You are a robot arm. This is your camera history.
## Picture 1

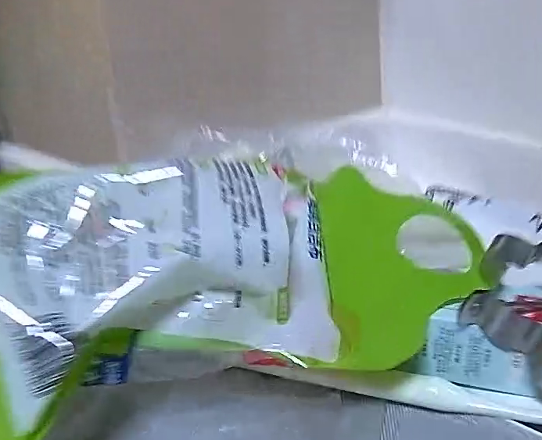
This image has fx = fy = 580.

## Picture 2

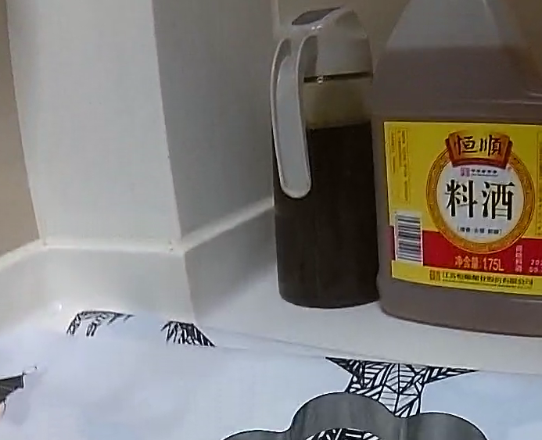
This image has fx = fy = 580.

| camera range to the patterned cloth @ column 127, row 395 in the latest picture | 27.3 centimeters |
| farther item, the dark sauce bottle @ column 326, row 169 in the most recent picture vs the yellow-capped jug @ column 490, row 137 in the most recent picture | The dark sauce bottle |
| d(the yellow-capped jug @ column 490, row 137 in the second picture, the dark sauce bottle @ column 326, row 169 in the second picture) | 10.1 centimeters |
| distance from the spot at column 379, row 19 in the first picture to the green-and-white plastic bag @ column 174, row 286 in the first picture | 31.6 centimeters |
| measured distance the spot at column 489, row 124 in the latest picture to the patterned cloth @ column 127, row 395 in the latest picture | 22.8 centimeters |
